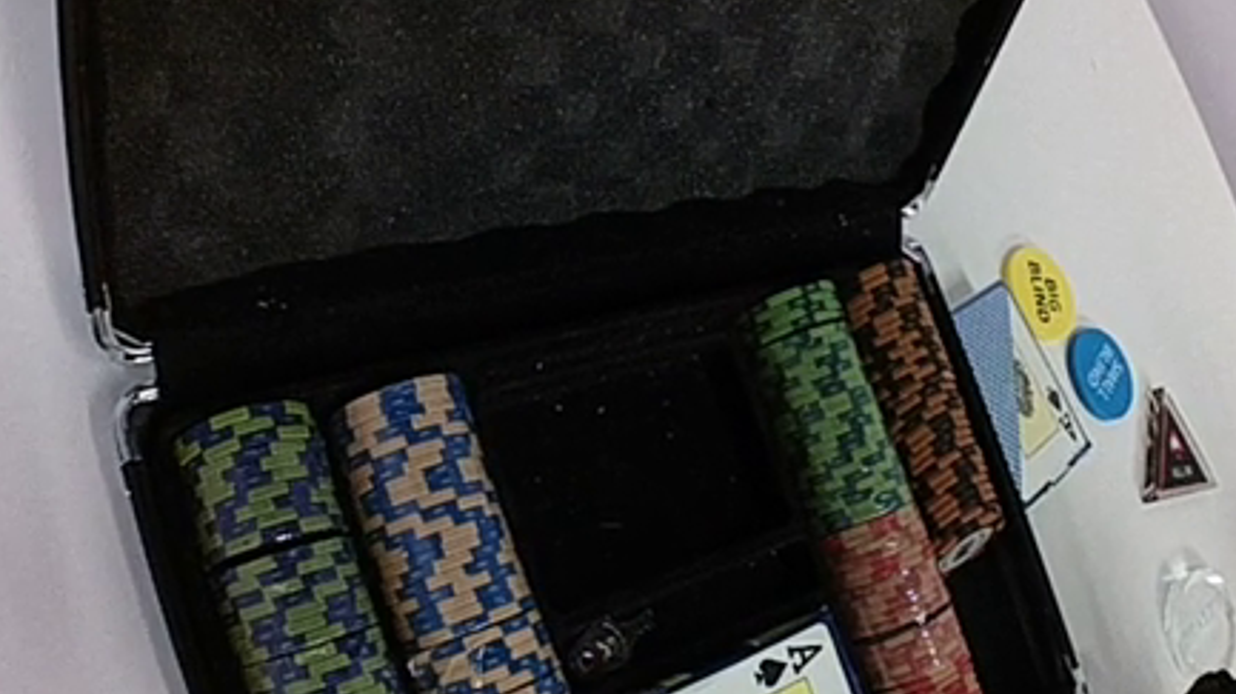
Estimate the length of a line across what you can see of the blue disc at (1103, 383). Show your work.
Actual size ≈ 5.2 cm
Edge pixels: (1084, 326), (1116, 421)
Size in the image = √((1116 - 1084)² + (421 - 326)²) = 100 px
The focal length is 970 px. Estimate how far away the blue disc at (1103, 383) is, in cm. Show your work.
Distance = focal length × actual size / size in the image = 970 × 5.2 / 100 = 50.4 cm
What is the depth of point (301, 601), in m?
0.212
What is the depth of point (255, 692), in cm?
20.7
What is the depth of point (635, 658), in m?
0.294
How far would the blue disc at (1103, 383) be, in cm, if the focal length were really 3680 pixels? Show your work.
Distance = focal length × actual size / size in the image = 3680 × 5.2 / 100 = 191.4 cm
